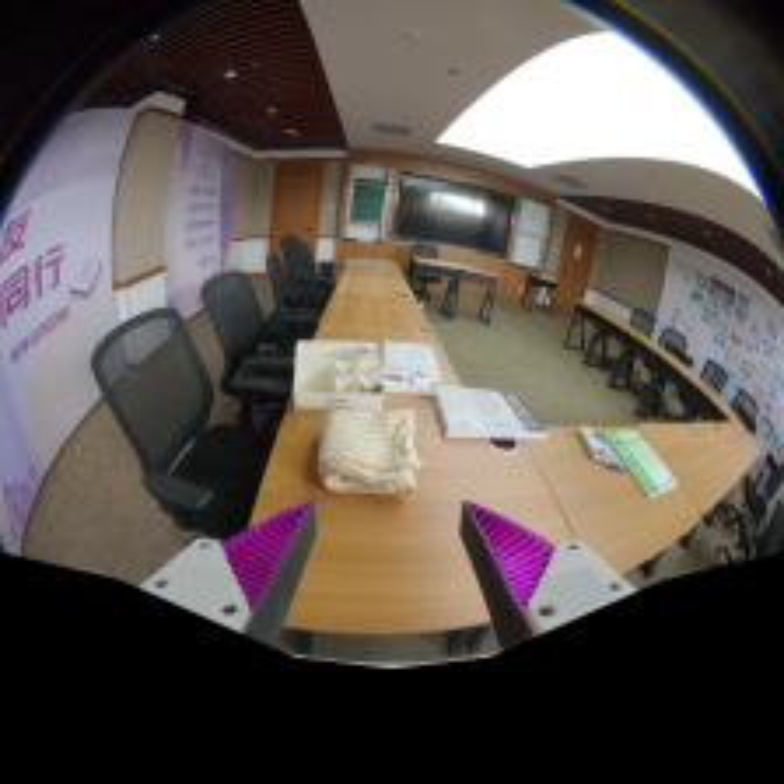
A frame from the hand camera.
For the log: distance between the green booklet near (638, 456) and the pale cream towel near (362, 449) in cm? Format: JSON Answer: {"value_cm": 82.3}
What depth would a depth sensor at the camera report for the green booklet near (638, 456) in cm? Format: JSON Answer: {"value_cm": 68.5}
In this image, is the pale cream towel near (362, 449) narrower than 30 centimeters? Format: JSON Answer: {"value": true}
